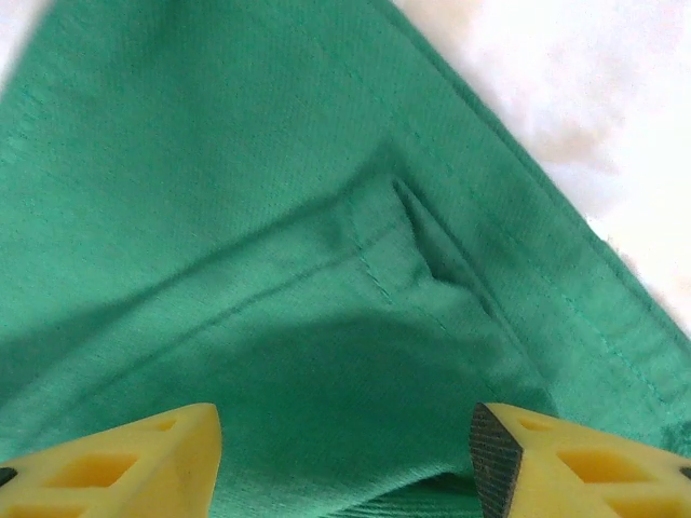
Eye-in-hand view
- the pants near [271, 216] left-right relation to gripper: Left
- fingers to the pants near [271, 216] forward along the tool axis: 3.8 cm
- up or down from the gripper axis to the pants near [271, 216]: Up
